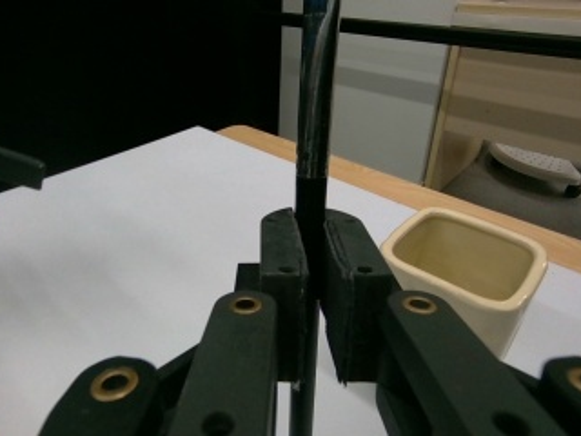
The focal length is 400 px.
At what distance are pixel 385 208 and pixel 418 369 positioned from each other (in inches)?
17.11

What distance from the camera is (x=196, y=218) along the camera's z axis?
1.510 feet

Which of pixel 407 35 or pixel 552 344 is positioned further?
pixel 407 35

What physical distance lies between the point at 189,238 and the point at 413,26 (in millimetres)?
947

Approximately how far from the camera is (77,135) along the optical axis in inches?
44.98

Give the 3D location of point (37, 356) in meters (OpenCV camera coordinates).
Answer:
(-0.198, 0.109, 0.298)

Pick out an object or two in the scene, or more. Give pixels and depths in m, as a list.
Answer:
- black pen (316, 109): 0.084 m

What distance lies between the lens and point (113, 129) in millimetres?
1220

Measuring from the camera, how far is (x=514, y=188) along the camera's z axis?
176.5 cm

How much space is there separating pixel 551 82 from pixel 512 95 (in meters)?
0.11

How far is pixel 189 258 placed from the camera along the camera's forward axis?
1.315 feet

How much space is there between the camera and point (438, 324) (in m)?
0.07

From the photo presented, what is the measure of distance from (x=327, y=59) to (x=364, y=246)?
41mm

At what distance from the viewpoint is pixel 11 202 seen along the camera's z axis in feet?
1.60

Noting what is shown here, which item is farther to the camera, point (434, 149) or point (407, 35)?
point (434, 149)

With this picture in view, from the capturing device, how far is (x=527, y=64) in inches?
48.60

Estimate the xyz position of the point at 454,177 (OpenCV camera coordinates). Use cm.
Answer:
(75.0, -18.7, 183.6)

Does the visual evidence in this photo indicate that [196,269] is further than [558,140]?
No
